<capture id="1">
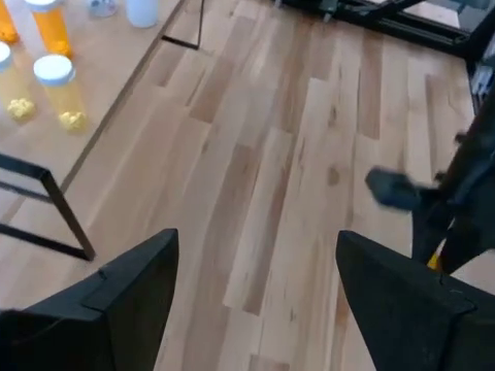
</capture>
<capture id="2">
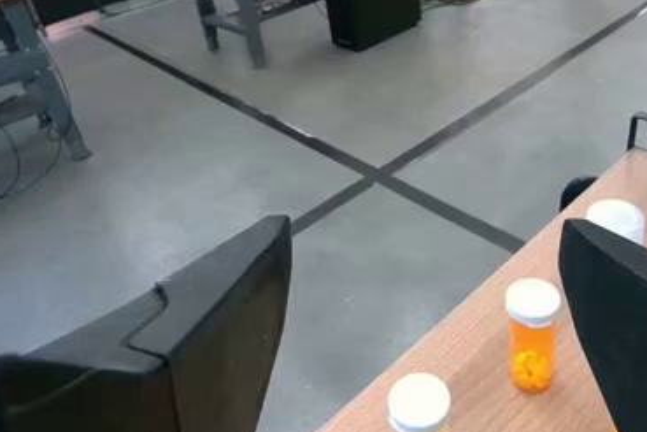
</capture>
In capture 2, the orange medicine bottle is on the right.
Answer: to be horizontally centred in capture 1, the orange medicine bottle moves right.
